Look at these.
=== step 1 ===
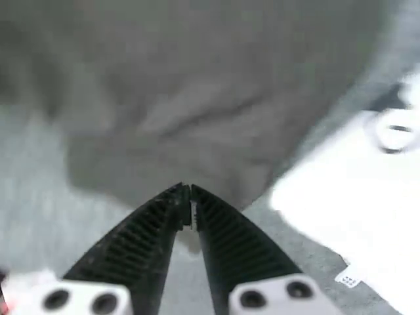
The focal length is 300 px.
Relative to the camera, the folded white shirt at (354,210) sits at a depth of 7 inches.
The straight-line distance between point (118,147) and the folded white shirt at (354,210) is 6 inches.
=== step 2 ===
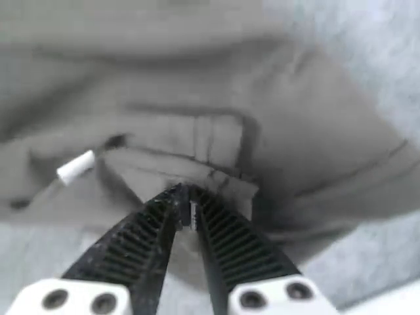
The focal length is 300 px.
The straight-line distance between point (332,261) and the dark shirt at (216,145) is 4 inches.
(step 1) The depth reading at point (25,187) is 9 inches.
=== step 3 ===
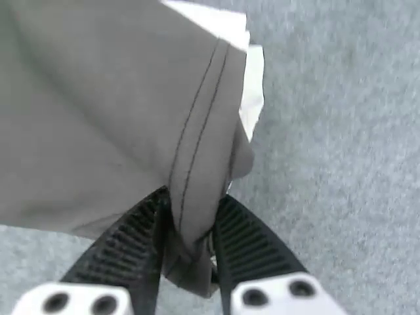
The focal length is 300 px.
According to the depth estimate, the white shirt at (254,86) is 8 inches from the camera.
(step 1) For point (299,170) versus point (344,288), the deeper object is point (344,288).
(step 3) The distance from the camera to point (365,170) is 10 inches.
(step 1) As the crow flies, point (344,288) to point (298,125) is 6 inches.
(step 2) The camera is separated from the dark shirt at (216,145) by 6 inches.
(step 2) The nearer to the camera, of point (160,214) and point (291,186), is point (160,214).
